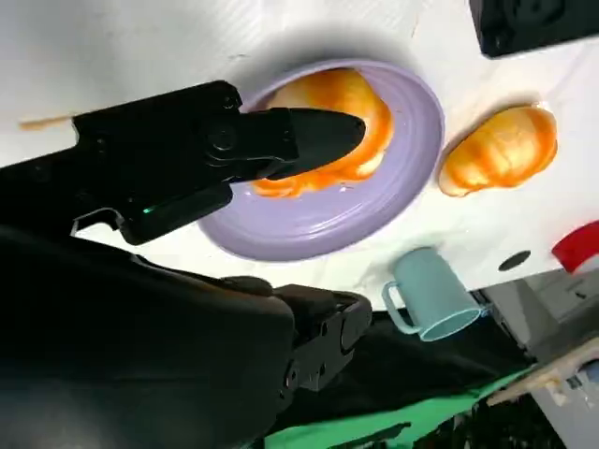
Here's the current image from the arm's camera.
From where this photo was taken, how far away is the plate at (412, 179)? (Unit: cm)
31.4 cm
